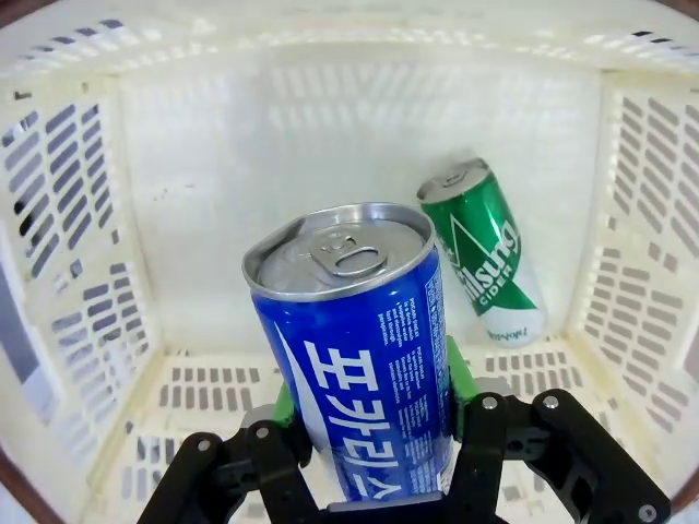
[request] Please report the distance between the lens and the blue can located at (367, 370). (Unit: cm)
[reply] 9.3
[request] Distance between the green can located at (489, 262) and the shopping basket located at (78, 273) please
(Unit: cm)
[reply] 25.7
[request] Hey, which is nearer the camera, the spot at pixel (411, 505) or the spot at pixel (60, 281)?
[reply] spot at pixel (411, 505)
